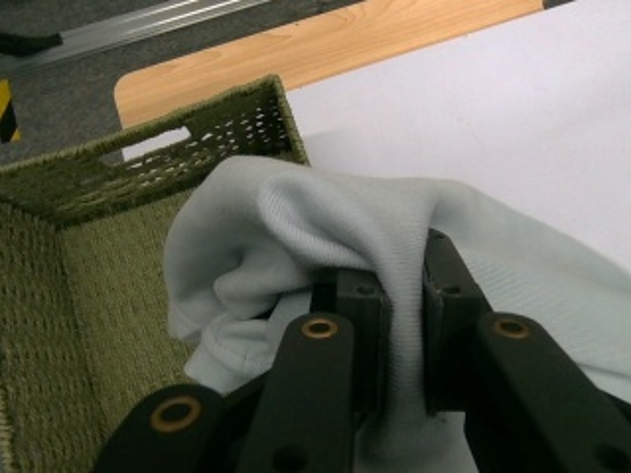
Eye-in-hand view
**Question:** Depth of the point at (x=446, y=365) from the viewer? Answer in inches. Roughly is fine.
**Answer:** 3 inches

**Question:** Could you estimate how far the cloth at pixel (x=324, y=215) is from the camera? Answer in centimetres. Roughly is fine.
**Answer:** 9 centimetres

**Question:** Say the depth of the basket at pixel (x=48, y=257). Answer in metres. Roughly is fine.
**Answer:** 0.41 metres

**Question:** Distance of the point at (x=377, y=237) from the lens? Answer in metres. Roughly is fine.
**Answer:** 0.09 metres

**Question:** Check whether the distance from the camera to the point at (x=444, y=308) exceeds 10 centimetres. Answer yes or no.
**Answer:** no

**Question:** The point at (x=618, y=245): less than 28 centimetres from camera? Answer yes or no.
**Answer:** no

